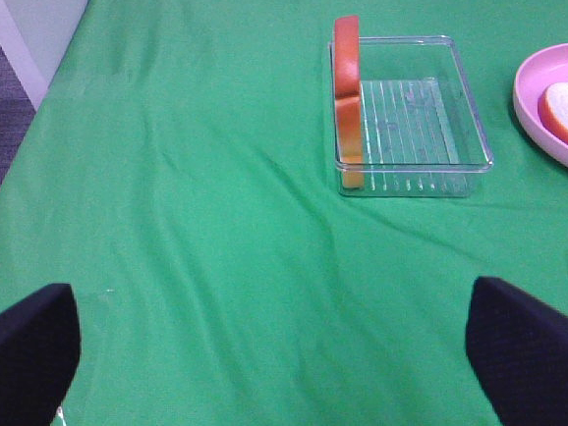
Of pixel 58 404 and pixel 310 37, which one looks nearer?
pixel 58 404

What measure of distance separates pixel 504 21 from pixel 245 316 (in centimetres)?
51.4

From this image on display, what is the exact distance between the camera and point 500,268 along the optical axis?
0.411 m

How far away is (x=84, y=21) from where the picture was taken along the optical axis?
64.6 centimetres

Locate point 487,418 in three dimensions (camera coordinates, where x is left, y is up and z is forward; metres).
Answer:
(-0.137, -0.138, 0.342)

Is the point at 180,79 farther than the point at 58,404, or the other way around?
the point at 180,79

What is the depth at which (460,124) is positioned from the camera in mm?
493

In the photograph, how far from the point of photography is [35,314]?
100 mm

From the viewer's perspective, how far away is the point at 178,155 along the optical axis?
0.493 meters

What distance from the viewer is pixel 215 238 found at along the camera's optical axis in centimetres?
43.2

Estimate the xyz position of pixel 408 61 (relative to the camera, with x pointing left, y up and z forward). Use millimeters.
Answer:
(-142, 173, 550)

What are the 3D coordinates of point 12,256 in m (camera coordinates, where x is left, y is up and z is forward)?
(0.237, -0.038, 0.424)

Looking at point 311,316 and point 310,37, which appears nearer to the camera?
point 311,316

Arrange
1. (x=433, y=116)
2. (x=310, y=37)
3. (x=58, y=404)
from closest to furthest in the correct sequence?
(x=58, y=404) → (x=433, y=116) → (x=310, y=37)

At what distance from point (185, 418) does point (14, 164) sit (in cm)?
31.8

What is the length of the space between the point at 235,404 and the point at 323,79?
1.216 ft

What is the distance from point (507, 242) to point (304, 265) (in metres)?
0.175

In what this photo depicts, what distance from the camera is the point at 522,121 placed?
19.39 inches

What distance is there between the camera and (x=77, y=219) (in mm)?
447

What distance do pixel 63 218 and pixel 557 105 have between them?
0.495 meters

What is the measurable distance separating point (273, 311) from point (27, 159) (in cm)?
30.7

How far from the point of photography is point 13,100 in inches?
69.45

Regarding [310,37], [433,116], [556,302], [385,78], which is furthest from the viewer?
[310,37]
